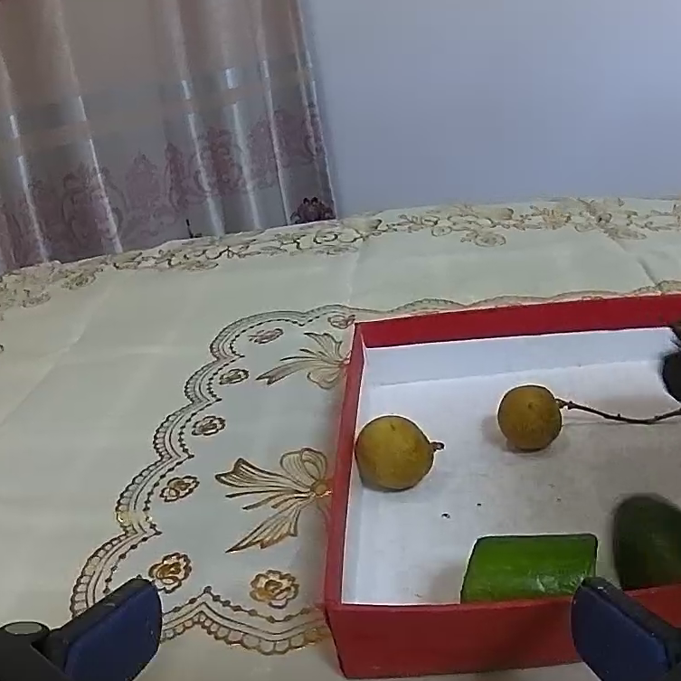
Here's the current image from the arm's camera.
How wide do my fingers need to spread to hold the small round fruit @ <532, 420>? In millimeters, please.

27 mm

